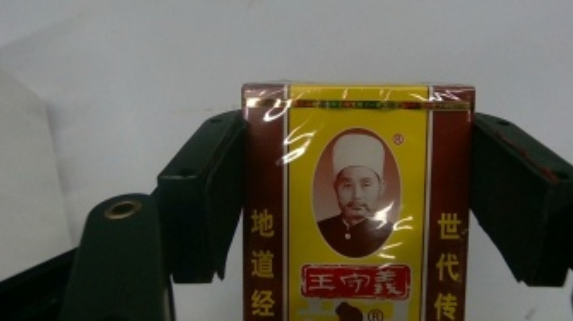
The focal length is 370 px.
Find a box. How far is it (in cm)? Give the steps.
Position in the image: (356, 210)
Opposite edges: (245, 202), (467, 202)
Span in the image = 467 - 245 = 222 px
True span: about 5.3 cm
Depth = focal length * true span / span in the image = 370 * 5.3 / 222 = 8.8 cm
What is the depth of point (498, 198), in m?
0.079
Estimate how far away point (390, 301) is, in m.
0.088
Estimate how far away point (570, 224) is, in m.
0.065
